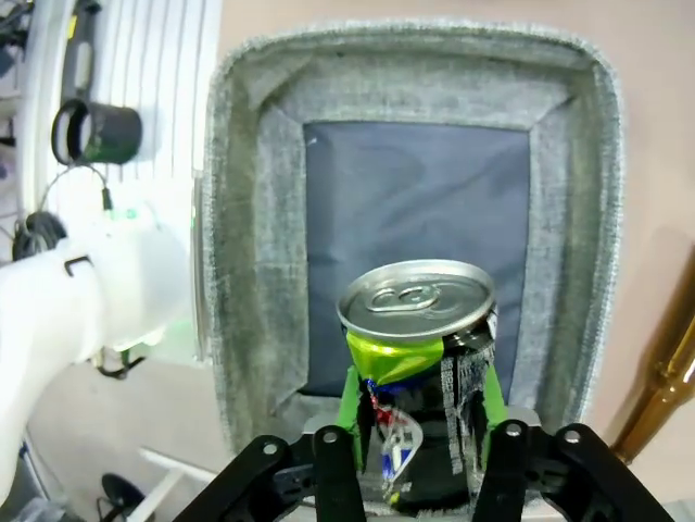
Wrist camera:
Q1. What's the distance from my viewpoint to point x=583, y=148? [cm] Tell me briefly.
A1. Point x=583, y=148 sits 19.8 cm from the camera.

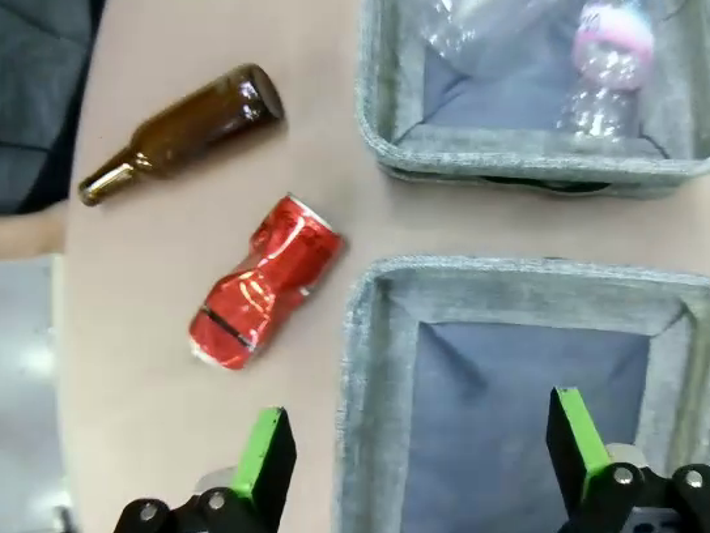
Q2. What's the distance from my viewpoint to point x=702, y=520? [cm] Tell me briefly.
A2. Point x=702, y=520 sits 6.7 cm from the camera.

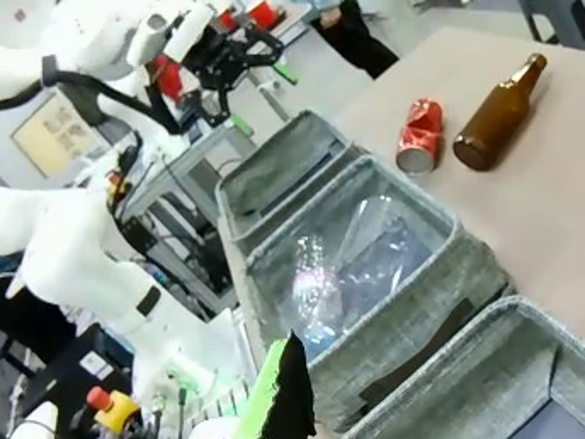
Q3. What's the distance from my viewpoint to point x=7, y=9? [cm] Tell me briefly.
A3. Point x=7, y=9 sits 537.3 cm from the camera.

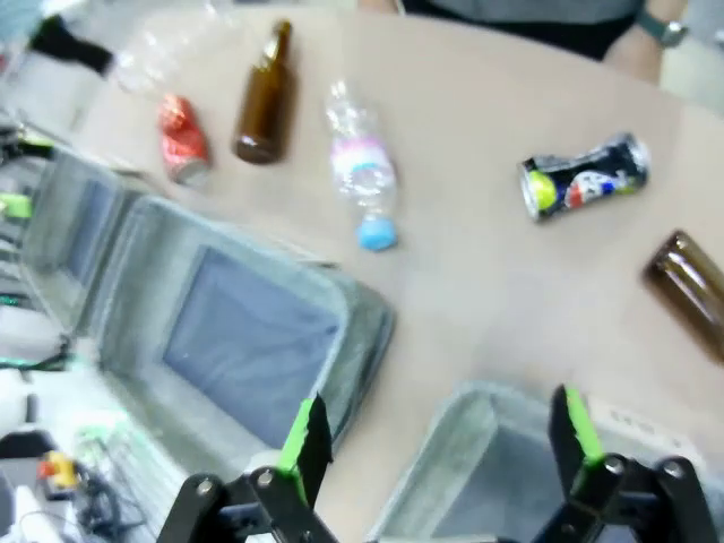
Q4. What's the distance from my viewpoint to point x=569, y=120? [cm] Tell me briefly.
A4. Point x=569, y=120 sits 32.4 cm from the camera.

